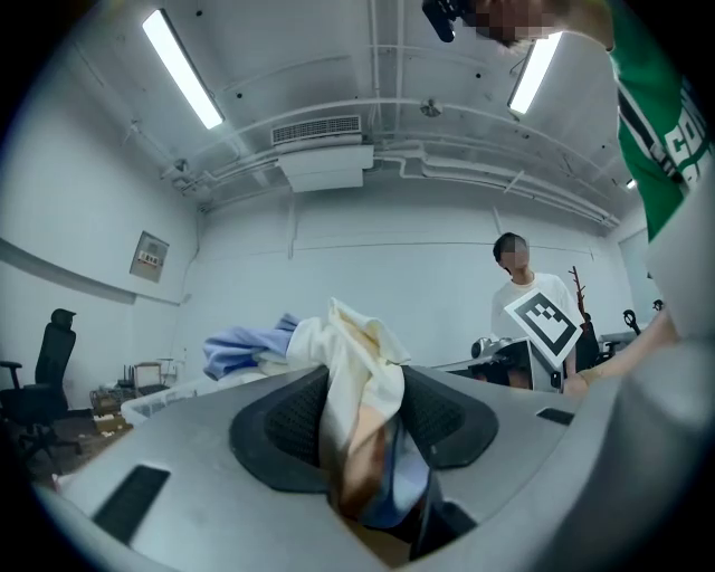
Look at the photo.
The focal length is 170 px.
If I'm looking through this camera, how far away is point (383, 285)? 1695 millimetres.
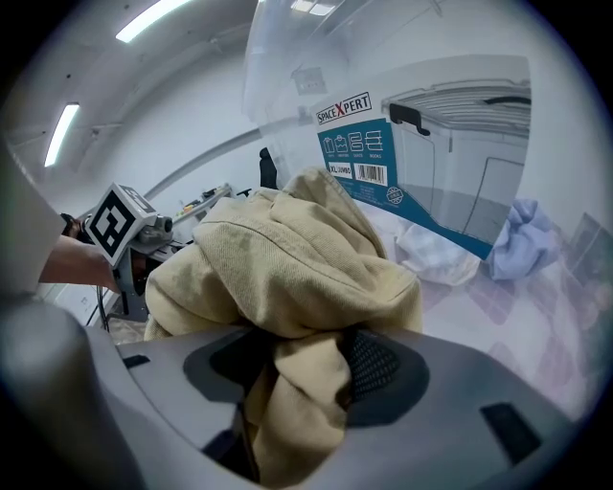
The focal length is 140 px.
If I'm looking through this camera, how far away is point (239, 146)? 1963 millimetres.
